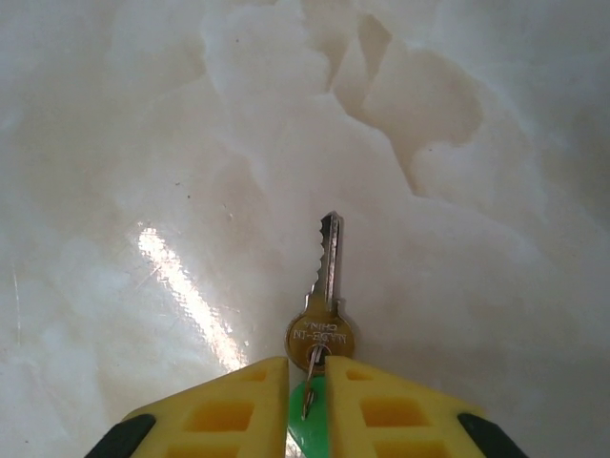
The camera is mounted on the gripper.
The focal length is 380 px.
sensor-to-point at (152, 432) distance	0.060m
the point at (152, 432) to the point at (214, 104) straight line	0.078m
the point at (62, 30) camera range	0.105m
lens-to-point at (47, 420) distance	0.113m
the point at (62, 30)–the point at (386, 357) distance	0.127m
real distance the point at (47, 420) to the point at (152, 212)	0.073m
